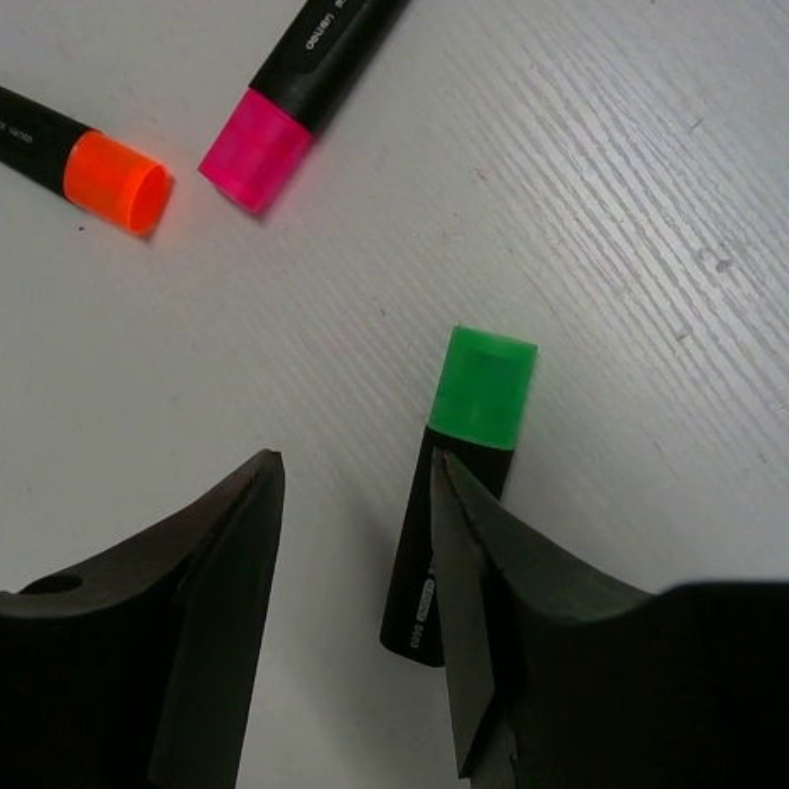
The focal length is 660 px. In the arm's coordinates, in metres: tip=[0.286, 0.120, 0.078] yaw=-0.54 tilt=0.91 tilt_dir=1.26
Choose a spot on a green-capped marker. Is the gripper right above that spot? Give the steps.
Green-capped marker: pixel (479, 386)
Where the gripper would land: (423, 444)
Gap right in the picture ≈ 0.020 m
Gap up in the picture ≈ 0.019 m
Picture right, in the arm's axes = (cos(yaw), sin(yaw)) = (cos(-0.54), sin(-0.54)) = (0.858, -0.514)
Picture up, in the arm's axes = (-sin(yaw), cos(yaw)) = (0.514, 0.858)
Move = gap right × picture right + gap up × picture up = 0.020 × (0.858, -0.514) + 0.019 × (0.514, 0.858) = (0.027, 0.006) m
Target = tip + move = (0.286, 0.120) + (0.027, 0.006) = (0.313, 0.126) m
Distance to move = √(0.027² + 0.006²) = 0.028 m
Lined up (within 0.02 m)? 0.028 ≥ 0.02, so no
